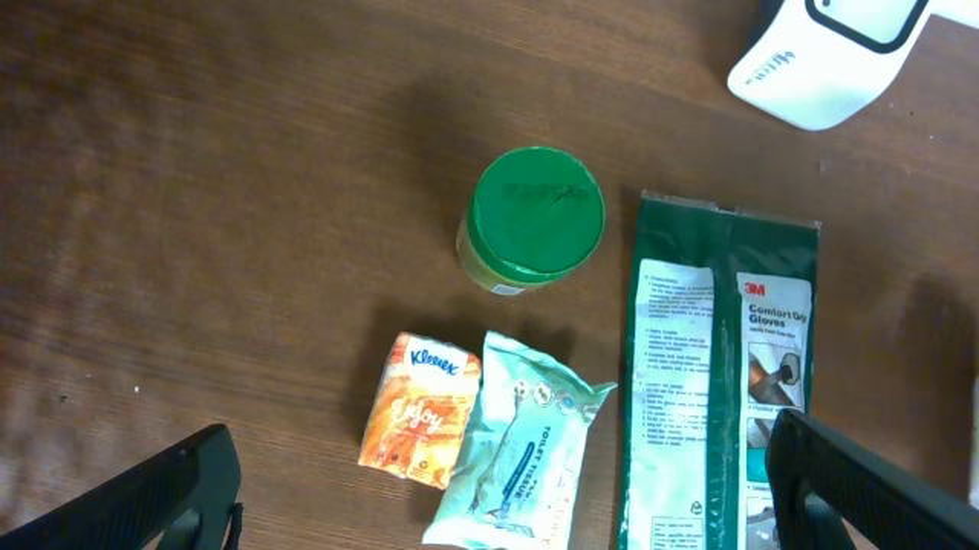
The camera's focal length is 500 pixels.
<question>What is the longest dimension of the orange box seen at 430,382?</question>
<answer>2.9 inches</answer>
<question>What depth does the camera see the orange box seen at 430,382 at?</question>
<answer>10.9 inches</answer>
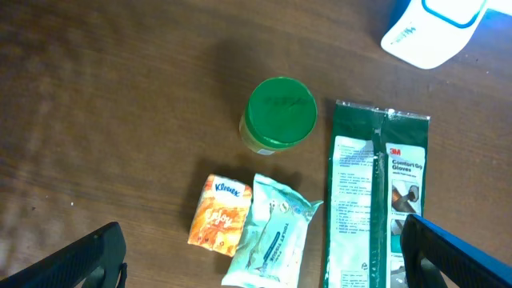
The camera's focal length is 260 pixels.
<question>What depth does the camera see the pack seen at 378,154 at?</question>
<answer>13.1 inches</answer>
